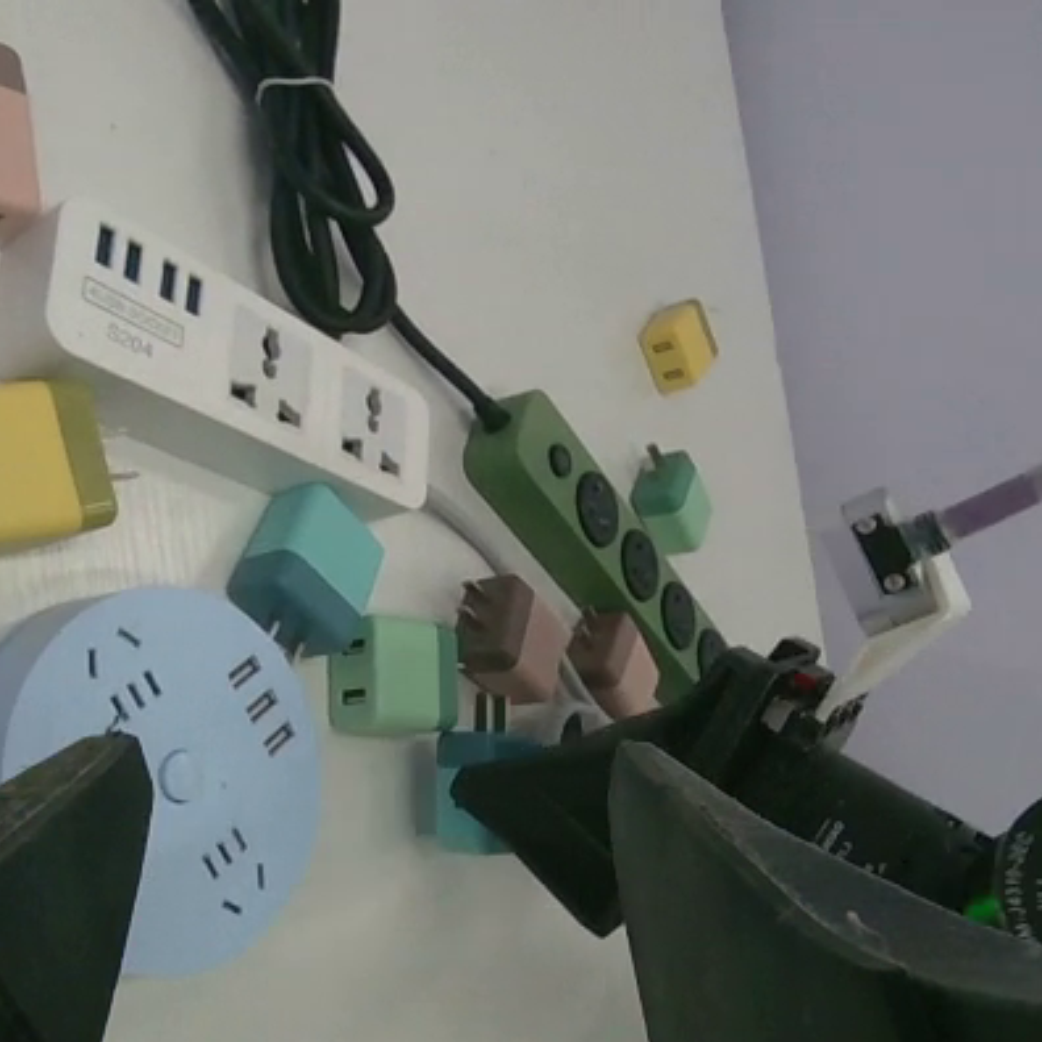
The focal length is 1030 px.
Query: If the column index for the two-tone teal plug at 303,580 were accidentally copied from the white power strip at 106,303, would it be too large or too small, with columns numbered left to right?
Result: too small
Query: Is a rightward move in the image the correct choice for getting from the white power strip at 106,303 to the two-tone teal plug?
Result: yes
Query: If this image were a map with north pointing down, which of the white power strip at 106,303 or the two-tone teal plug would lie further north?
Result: the two-tone teal plug
